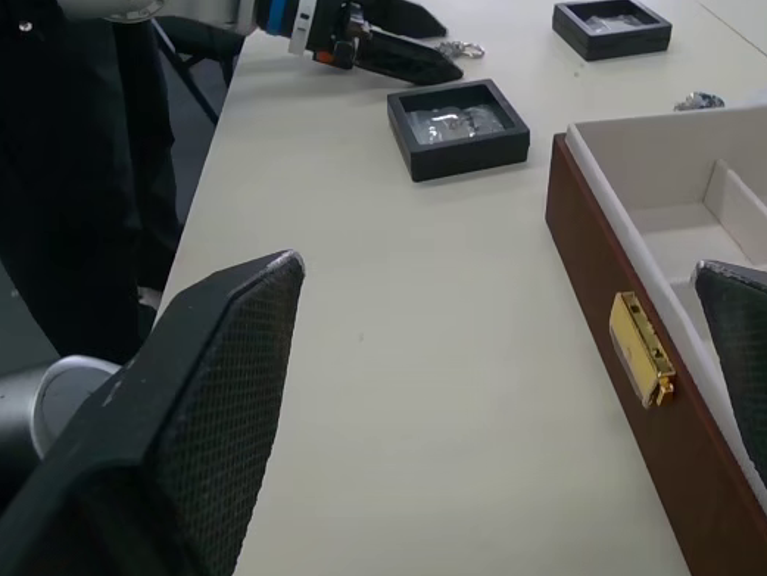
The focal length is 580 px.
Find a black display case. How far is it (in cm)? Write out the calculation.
Location: (452, 130)
Endpoints: (396, 139), (519, 116)
Apparent size = sqrt((519 - 396)^2 + (139 - 116)^2) = 125 px
Physical size: about 7.2 cm
Distance from the camera = focal length * physical size / apparent size = 580 * 7.2 / 125 = 33.4 cm
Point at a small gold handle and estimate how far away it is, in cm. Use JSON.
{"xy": [649, 369], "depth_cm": 17.3}
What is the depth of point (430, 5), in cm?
51.3
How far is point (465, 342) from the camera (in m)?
0.24
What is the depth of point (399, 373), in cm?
22.5
